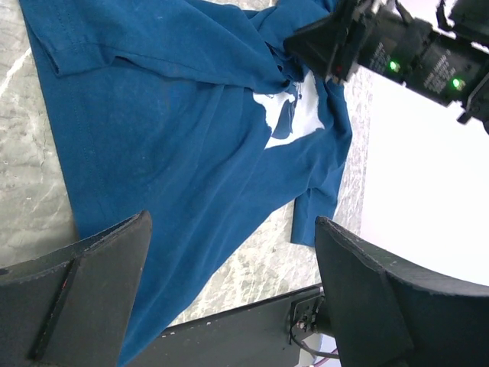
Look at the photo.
[request] How far are the gripper fingertips from the blue cloth at [157, 87] in inches?
[reply] 7 inches
